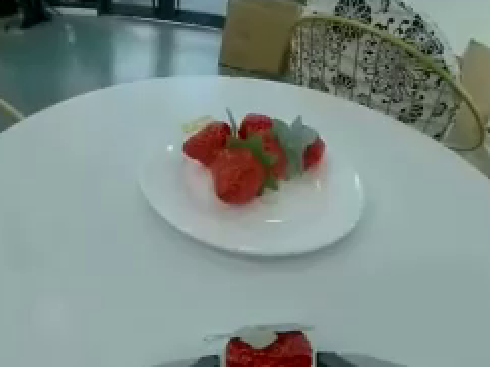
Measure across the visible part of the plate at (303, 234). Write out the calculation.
True size ≈ 13.7 cm
Opposite edges: (142, 194), (361, 210)
Apparent size = √((361 - 142)² + (210 - 194)²) = 220 px
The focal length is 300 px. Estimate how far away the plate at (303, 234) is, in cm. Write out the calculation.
Distance from the camera = focal length × true size / apparent size = 300 × 13.7 / 220 = 18.7 cm
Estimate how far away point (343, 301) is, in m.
0.15
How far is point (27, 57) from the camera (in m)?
2.06
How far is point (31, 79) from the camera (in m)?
1.83
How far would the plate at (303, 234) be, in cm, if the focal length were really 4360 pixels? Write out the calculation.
Distance from the camera = focal length × true size / apparent size = 4360 × 13.7 / 220 = 271.5 cm
